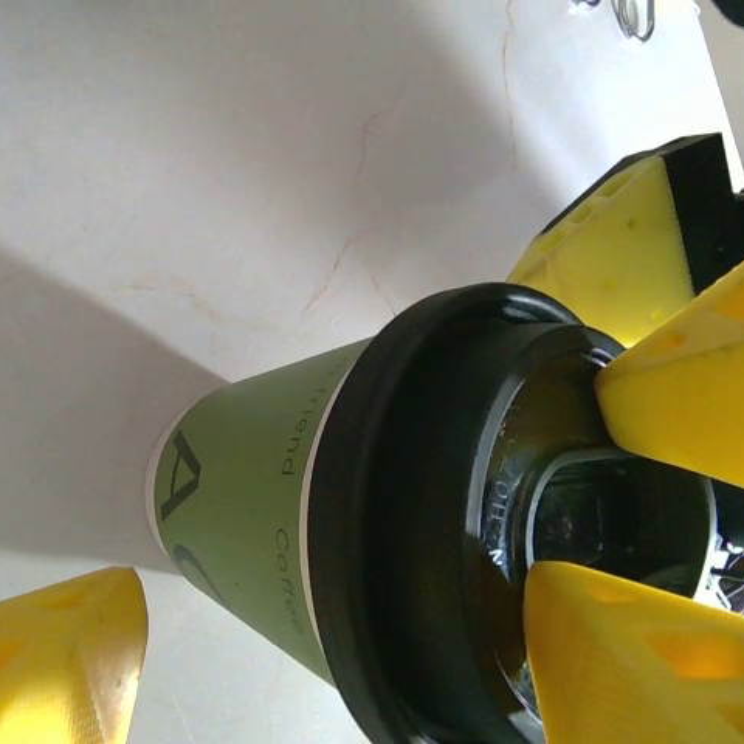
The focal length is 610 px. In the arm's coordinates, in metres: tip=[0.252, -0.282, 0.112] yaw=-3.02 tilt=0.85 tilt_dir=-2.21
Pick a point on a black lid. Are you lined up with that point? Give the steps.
Black lid: pixel (397, 513)
Spot straight below the gripper: (330, 597)
Error right in the picture: about 0.003 m
Error up in the picture: about 0.014 m
Picture right, in the arm's axes = (cos(yaw), sin(yaw)) = (cos(-3.02), sin(-3.02)) = (-0.993, -0.121)
Picture up, in the arm's axes = (-sin(yaw), cos(yaw)) = (0.121, -0.993)
Move = error right * picture right + error up * picture up = 0.003 * (-0.993, -0.121) + 0.014 * (0.121, -0.993) = (-0.001, -0.014) m
Target = tip + move = (0.252, -0.282) + (-0.001, -0.014) = (0.251, -0.296) m
Length of the move = sqrt((-0.001)^2 + (-0.014)^2) = 0.014 m
Lined up (within 0.02 m)? 0.014 < 0.02, so yes
